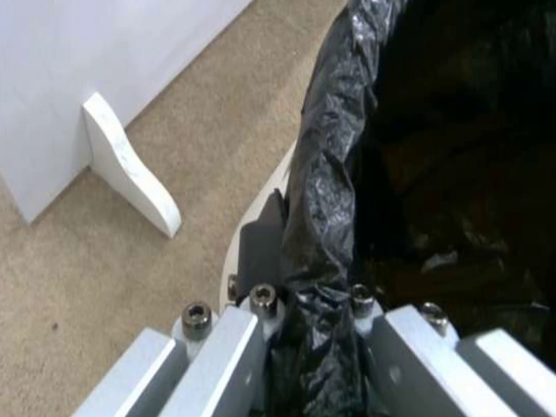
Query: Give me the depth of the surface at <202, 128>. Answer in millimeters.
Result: Roughly 535 mm from the viewpoint.
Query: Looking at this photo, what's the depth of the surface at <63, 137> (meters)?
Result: That's 0.369 m.
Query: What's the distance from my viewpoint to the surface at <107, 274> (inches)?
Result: Close to 16.0 in.
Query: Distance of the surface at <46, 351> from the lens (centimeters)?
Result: The surface at <46, 351> sits about 35.3 cm away.
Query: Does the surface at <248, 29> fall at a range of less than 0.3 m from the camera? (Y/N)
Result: N.
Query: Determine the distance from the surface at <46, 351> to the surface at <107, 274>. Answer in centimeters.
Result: 9.0 cm or so.
